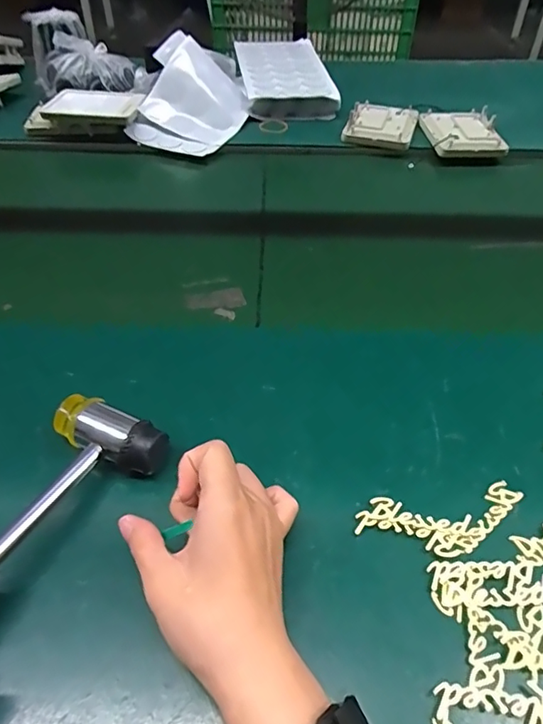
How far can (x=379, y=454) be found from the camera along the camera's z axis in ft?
1.20

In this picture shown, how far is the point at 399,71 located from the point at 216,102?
45.6 centimetres

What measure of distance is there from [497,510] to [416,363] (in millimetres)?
139

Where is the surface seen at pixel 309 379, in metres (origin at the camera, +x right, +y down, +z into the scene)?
(0.031, 0.014, 0.415)

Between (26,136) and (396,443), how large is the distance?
72.6 cm

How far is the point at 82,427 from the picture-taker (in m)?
0.34

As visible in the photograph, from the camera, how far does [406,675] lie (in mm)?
271

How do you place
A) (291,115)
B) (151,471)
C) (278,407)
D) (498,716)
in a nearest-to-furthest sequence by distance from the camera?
(498,716)
(151,471)
(278,407)
(291,115)

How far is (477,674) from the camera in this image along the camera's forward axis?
269 millimetres

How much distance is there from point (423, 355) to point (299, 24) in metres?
1.26

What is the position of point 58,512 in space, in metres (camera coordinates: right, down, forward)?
(-0.131, 0.093, 0.311)

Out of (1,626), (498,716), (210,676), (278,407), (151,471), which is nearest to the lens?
(210,676)

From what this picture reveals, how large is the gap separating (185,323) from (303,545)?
0.23 metres

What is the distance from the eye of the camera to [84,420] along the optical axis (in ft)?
1.14

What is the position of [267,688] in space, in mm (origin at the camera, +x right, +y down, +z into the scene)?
(-2, 142, 219)

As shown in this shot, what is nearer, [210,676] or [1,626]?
[210,676]

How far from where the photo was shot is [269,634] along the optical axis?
23.2 cm

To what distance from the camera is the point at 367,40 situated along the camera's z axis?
1.65m

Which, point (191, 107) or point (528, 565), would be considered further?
point (191, 107)

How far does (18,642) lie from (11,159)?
76.4 centimetres

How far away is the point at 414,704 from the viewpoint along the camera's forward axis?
10.32 inches

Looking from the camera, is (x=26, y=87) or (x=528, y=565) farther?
(x=26, y=87)

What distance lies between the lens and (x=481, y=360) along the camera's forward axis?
1.417ft
